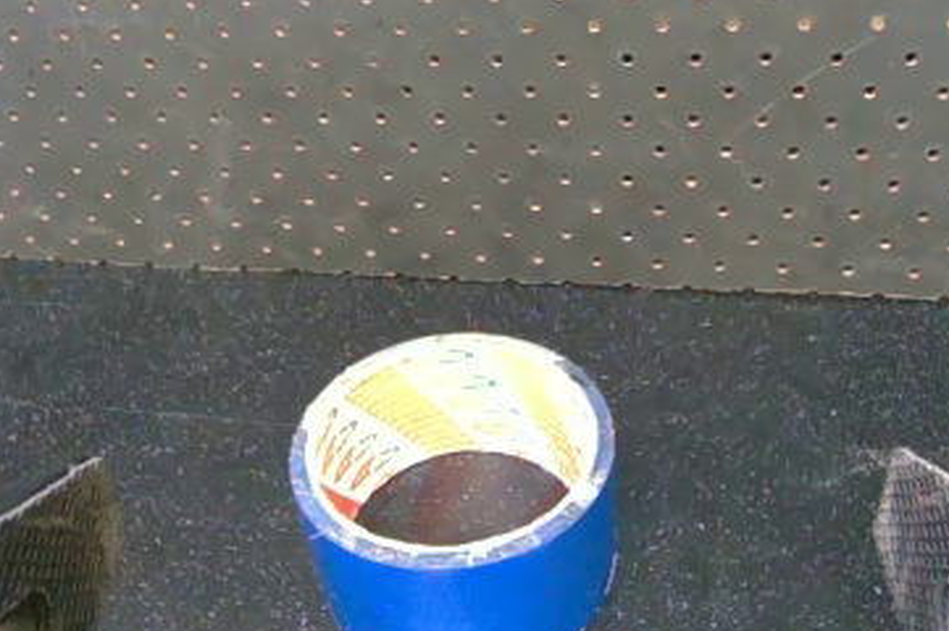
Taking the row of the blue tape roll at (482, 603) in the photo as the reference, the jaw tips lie above it.
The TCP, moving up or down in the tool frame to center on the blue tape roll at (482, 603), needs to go 4.5 inches down.
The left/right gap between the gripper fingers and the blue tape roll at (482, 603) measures 0.2 inches left.
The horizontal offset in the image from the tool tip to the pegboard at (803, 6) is 4.2 inches right.
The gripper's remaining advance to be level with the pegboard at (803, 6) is 9.3 inches.
